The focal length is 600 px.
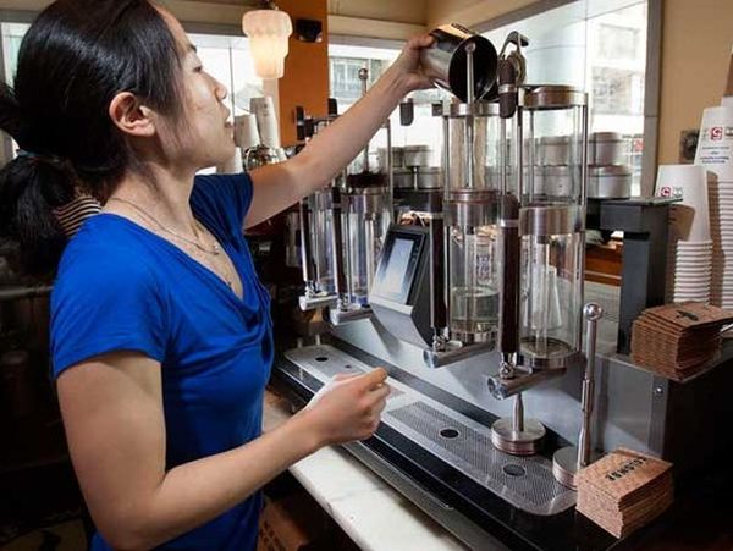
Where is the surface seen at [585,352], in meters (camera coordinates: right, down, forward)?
(0.37, 0.13, 1.03)

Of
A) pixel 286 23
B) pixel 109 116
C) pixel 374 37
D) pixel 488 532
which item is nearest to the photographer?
pixel 109 116

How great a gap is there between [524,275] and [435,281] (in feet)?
0.55

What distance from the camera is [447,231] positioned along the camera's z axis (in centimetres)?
114

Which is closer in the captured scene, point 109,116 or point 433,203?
point 109,116

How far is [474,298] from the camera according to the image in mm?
1205

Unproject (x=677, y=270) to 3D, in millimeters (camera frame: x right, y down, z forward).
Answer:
(539, -8, 1049)

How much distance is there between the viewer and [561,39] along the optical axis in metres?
4.37

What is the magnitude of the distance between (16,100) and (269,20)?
3036mm

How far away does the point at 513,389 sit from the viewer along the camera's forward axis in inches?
38.6

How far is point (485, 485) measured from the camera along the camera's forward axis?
40.3 inches

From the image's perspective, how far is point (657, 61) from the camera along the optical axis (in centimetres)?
352

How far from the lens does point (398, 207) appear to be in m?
1.48

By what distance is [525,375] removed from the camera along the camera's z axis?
101 centimetres

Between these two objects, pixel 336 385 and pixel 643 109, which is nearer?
pixel 336 385

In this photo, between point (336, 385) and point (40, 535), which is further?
point (40, 535)

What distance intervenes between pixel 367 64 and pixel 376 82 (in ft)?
13.9

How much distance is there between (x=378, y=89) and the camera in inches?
48.5

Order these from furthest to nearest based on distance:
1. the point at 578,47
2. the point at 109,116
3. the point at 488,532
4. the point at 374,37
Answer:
the point at 374,37 > the point at 578,47 > the point at 488,532 > the point at 109,116

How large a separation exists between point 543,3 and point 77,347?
14.5 feet

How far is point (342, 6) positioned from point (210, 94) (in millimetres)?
4531

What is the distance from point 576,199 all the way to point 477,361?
0.41 metres

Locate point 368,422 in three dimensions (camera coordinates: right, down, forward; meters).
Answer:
(0.00, 0.19, 0.78)
